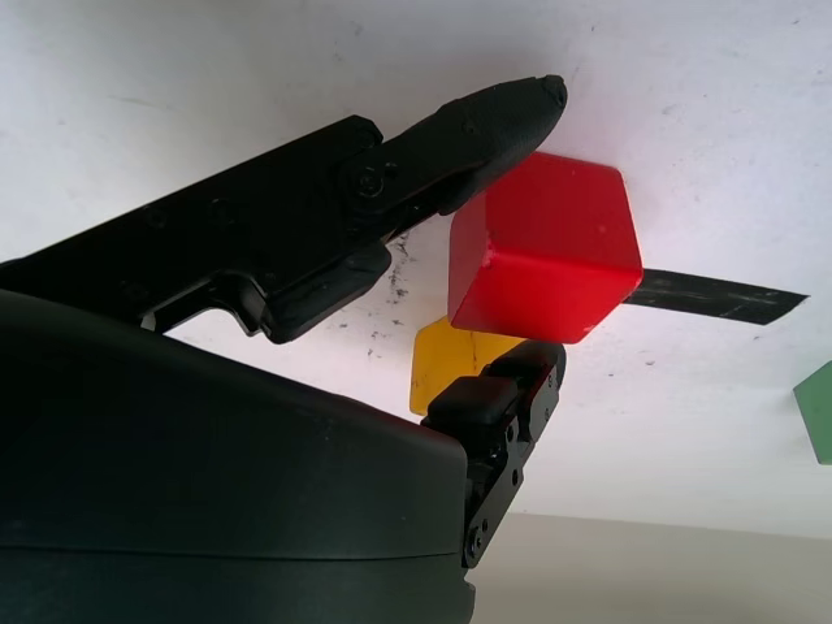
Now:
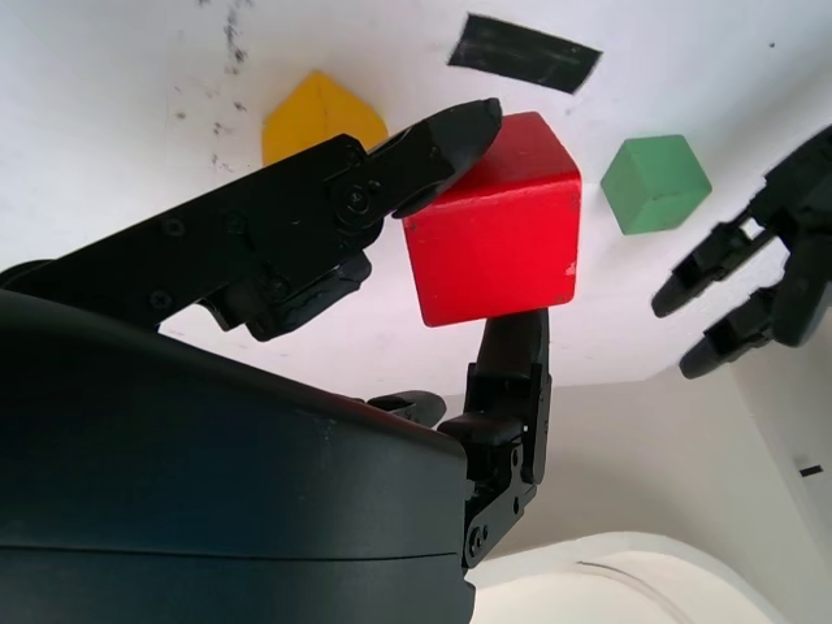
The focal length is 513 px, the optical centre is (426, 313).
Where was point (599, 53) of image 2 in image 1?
[805, 297]
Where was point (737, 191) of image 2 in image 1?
out of view
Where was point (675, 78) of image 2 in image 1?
out of view
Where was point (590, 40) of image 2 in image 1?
[793, 287]
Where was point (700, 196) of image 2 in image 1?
out of view
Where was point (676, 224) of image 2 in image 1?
out of view
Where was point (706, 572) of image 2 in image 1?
out of view
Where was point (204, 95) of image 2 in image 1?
[366, 314]
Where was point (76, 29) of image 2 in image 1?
hidden
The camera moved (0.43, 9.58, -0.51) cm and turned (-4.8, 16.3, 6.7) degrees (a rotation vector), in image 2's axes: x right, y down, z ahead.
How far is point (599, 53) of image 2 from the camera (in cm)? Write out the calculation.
Match in image 1: (805, 297)
Lens distortion: small
With the camera's turn undone = (805, 297) rotated by (4.8, -16.3, -6.7) degrees = (611, 229)
Disparity in y = 229 - 53 = 176 px
Pixels from centre = 229 - 313 = -84 px
Depth = (focal length · move down - pixels from centre · move ahead) / disparity = (513 · 9.58 - (-84) · (-0.51)) / 176 = (4914.54 - 42.84) / 176 = 4871.7 / 176 = 27.7 cm
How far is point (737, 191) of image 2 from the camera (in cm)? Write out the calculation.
Match in image 1: out of view, so can't triangulate
Depth ≈ 43.7 cm
